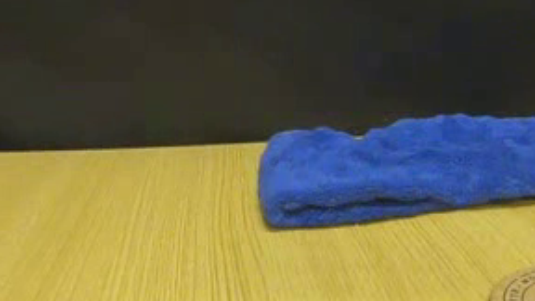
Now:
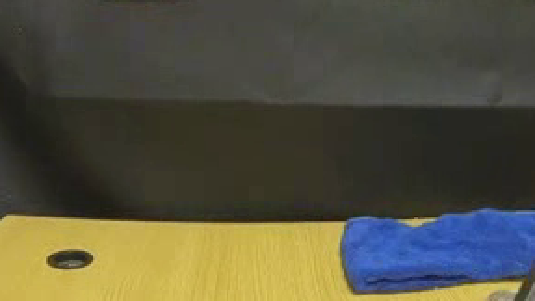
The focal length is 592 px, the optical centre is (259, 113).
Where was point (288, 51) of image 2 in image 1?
out of view
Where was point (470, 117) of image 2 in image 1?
out of view
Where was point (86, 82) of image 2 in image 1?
out of view
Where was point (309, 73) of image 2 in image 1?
out of view
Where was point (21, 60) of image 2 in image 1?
out of view
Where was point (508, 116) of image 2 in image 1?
out of view
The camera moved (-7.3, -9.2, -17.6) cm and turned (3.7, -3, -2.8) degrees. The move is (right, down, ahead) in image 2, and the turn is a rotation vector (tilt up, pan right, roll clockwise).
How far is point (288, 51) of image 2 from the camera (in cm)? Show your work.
Match in image 1: out of view, so can't triangulate
Depth ~ 75.7 cm
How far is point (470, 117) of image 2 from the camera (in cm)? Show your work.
Match in image 1: out of view, so can't triangulate
Depth ~ 73.9 cm
